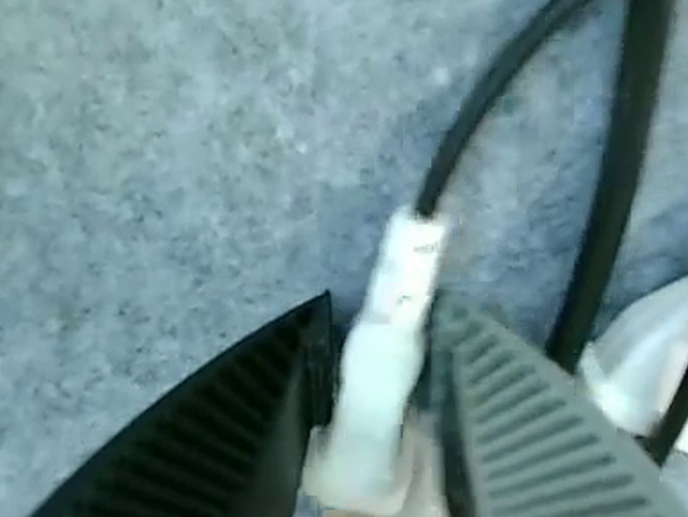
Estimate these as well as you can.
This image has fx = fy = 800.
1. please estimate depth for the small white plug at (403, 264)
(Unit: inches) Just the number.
4.3
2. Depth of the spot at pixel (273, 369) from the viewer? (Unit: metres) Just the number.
0.108
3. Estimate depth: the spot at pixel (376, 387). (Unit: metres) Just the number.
0.114
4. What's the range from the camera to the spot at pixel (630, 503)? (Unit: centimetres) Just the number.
8.5
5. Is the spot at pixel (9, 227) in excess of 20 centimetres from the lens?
no
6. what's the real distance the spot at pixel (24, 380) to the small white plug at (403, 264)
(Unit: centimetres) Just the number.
6.1
